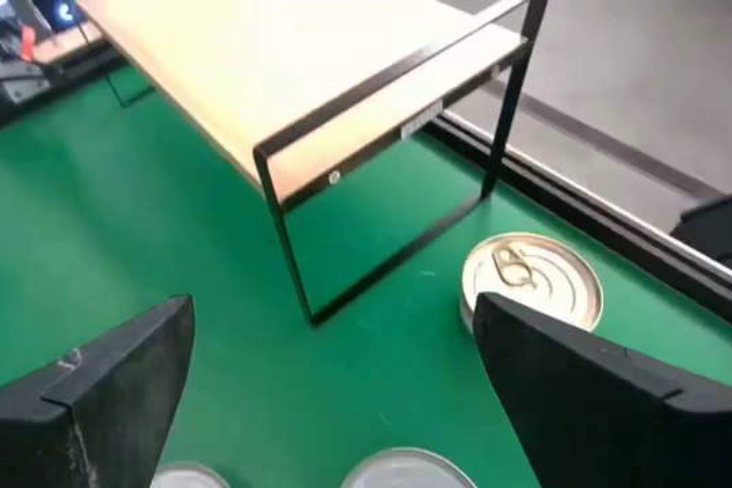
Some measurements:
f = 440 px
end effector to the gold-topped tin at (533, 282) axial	16.4cm
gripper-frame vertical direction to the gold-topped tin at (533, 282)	down
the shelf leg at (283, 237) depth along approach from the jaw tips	13.8cm
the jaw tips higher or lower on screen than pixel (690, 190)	lower
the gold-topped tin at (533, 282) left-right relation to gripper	right
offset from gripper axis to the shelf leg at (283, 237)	left: 2.2cm, then down: 2.9cm
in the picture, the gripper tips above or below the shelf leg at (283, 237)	below
